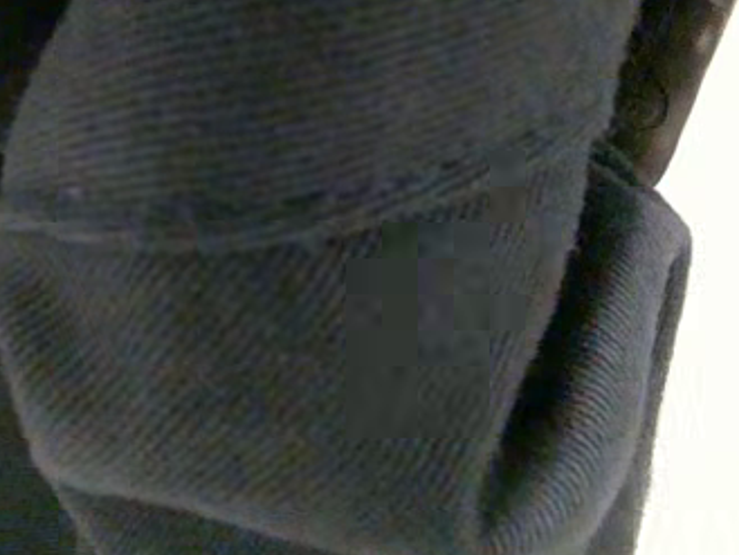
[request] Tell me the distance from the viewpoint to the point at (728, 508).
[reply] 17.5 in
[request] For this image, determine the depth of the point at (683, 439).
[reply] 17.7 in
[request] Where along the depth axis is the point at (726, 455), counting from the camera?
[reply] 17.7 in
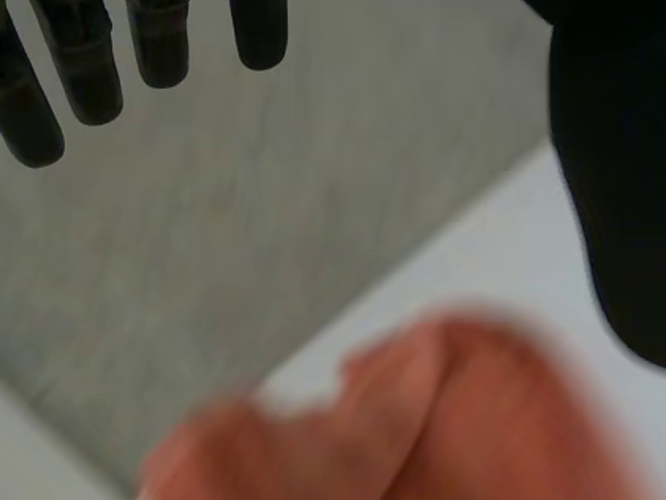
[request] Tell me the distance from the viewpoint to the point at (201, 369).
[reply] 23.9 in
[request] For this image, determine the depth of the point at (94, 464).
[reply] 23.2 in
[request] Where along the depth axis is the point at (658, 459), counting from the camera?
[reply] 10.7 in
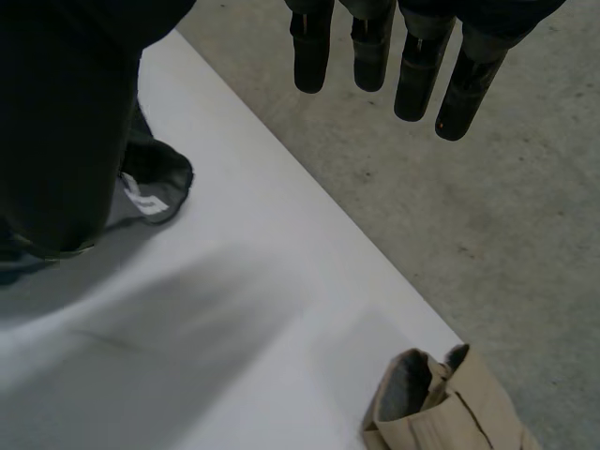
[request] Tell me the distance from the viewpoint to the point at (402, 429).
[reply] 10.3 in
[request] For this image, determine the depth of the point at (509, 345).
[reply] 23.9 in
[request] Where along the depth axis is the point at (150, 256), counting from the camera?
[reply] 11.0 in
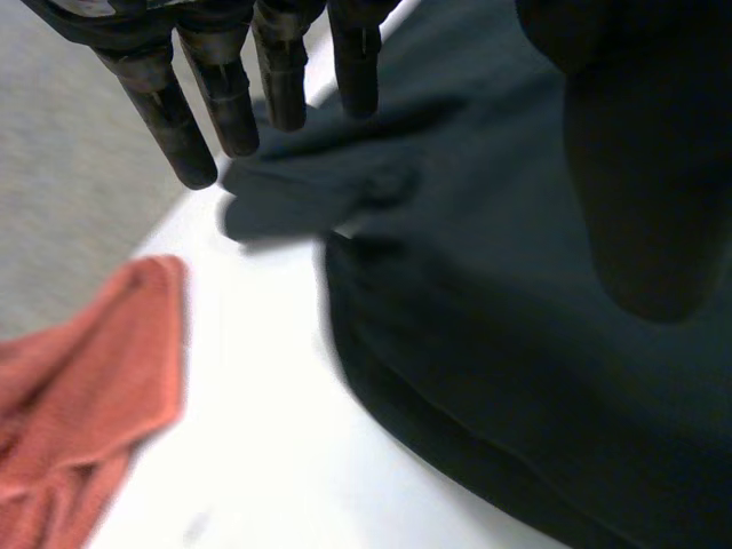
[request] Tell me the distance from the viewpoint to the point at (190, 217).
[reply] 27.7 in
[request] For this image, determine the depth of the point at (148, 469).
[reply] 13.2 in
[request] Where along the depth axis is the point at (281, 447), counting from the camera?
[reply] 11.0 in
